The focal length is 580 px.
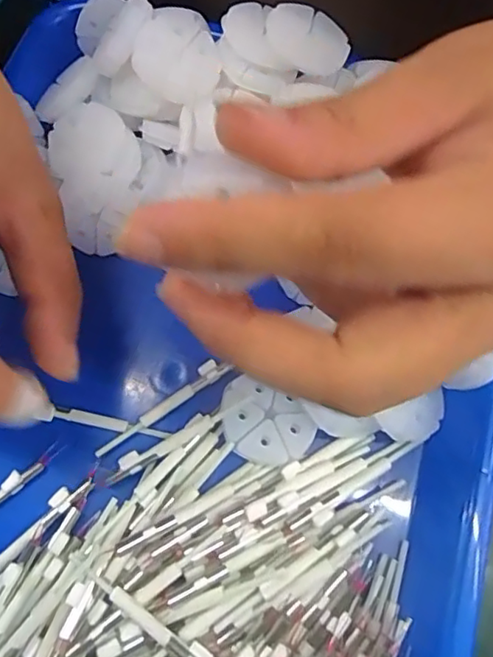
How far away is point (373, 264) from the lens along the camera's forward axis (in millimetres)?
127

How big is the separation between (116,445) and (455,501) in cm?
12.8

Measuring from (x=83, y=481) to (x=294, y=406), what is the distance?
0.290 ft

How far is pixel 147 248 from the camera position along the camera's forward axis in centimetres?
13.1

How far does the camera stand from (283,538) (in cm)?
22.1

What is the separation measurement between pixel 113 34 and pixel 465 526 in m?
0.245

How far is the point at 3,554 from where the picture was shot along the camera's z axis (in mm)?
222

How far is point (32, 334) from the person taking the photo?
0.190 m

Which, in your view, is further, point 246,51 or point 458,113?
point 246,51

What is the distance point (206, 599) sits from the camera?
0.687ft

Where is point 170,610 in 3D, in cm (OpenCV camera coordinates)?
(-2.7, 9.6, 20.8)

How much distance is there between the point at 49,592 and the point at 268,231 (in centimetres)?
16.8

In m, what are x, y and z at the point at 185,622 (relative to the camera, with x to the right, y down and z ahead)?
(-0.022, 0.100, 0.209)

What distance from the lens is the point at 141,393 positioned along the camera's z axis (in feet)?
0.800

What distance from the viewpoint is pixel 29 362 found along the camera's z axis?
0.628 ft

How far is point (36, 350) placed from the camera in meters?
0.192

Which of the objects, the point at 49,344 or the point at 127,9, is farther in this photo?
the point at 127,9

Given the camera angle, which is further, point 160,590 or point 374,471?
point 374,471

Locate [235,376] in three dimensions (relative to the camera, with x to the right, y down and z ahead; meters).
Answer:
(-0.005, 0.019, 0.242)

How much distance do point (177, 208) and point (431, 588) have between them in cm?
16.7

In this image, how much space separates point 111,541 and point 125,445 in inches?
1.40

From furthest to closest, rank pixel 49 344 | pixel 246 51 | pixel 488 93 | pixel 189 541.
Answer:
pixel 246 51, pixel 189 541, pixel 49 344, pixel 488 93

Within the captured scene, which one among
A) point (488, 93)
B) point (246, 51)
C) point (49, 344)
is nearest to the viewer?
point (488, 93)
